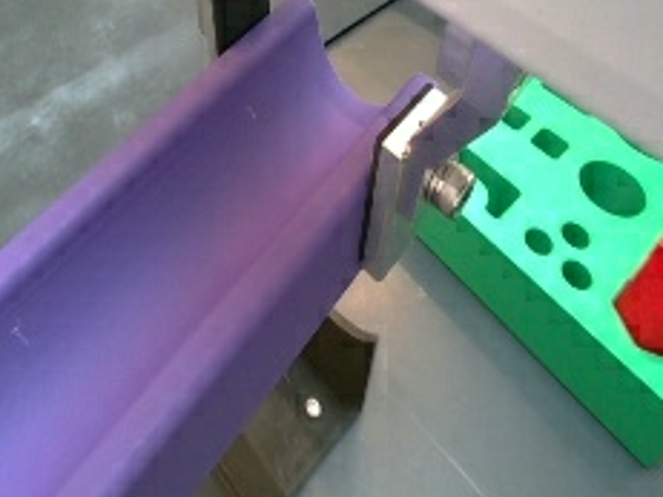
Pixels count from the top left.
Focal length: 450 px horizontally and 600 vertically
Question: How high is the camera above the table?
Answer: 309 mm.

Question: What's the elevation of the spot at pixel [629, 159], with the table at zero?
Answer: 49 mm.

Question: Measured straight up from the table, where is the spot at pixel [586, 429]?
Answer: 0 mm.

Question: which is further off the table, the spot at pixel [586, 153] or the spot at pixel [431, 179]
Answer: The spot at pixel [431, 179].

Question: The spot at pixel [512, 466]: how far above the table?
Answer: 0 mm.

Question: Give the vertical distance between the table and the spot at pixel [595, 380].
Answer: 24 mm.

